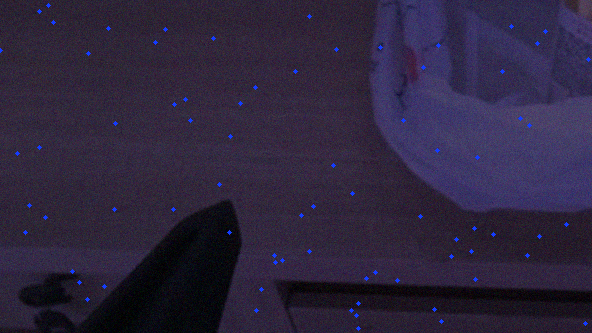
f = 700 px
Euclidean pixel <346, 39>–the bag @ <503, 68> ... 12.1cm
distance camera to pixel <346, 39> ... 54.0cm
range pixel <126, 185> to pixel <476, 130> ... 23.3cm
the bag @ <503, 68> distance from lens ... 49.2cm
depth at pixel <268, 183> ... 46.0cm
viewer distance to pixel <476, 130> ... 36.0cm
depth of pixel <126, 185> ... 47.5cm
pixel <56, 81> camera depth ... 54.9cm
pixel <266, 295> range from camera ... 49.7cm
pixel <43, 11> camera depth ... 60.4cm
